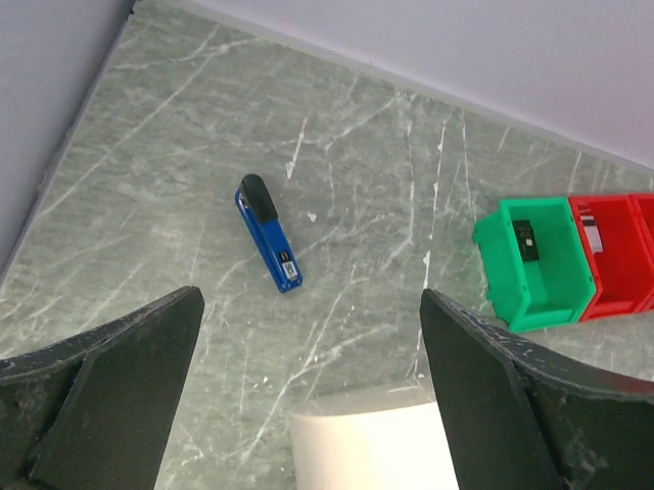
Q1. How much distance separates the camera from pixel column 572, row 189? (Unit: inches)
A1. Pixel column 572, row 189 sits 27 inches from the camera.

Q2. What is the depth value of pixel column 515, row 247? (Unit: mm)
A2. The range from the camera to pixel column 515, row 247 is 532 millimeters.

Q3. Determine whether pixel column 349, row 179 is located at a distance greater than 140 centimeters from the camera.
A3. No

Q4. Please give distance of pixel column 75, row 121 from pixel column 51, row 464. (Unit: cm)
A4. The distance from pixel column 75, row 121 to pixel column 51, row 464 is 57 centimeters.

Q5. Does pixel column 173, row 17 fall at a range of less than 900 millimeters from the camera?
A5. Yes

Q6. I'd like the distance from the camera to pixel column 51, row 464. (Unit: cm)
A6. The camera is separated from pixel column 51, row 464 by 7 centimeters.

